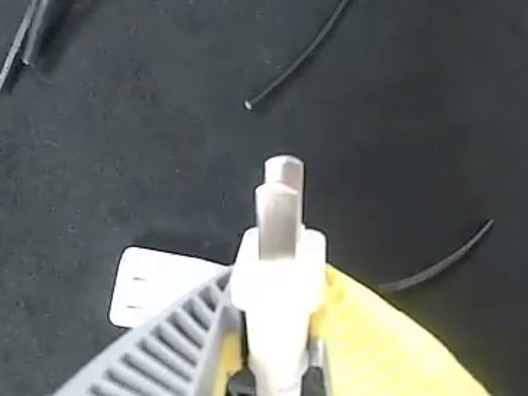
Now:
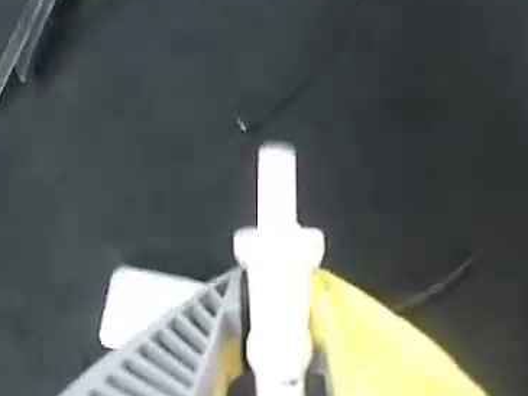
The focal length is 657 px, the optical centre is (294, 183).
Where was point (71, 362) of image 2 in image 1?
[83, 342]
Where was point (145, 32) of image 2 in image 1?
[148, 15]
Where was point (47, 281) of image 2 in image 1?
[58, 262]
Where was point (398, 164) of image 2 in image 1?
[401, 139]
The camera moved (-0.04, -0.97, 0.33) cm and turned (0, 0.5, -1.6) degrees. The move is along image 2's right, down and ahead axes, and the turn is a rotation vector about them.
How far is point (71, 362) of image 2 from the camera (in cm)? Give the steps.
Same point in image 1: (83, 342)
Lens distortion: small
Corrected for the turn = (83, 342) rotated by (0, -0.5, 1.6) degrees = (72, 336)
Disparity in y = 336 - 362 = -26 px
Pixels from centre = 336 - 183 = 153 px
Depth = (focal length × move down - pixels from centre × move ahead) / disparity = (657 × (-0.97) - 153 × 0.33) / (-26) = (-637.29 - 50.49) / (-26) = -687.78 / (-26) = 26.5 cm
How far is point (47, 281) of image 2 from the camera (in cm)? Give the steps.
Same point in image 1: (58, 262)
Lens distortion: small
Corrected for the turn = (58, 262) rotated by (0, -0.5, 1.6) degrees = (49, 256)
Disparity in y = 256 - 281 = -25 px
Pixels from centre = 256 - 183 = 73 px
Depth = (focal length × move down - pixels from centre × move ahead) / disparity = (657 × (-0.97) - 73 × 0.33) / (-25) = (-637.29 - 24.09) / (-25) = -661.38 / (-25) = 26.5 cm
